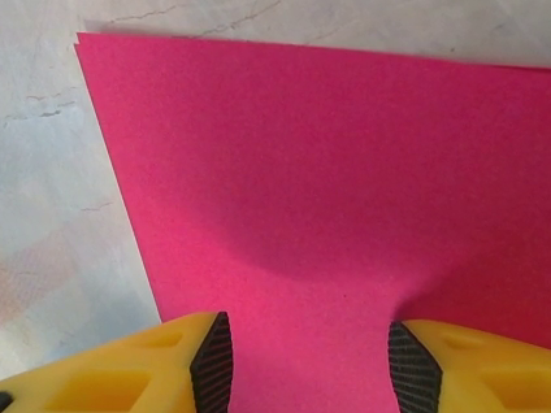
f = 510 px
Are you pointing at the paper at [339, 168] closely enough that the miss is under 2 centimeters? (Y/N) N
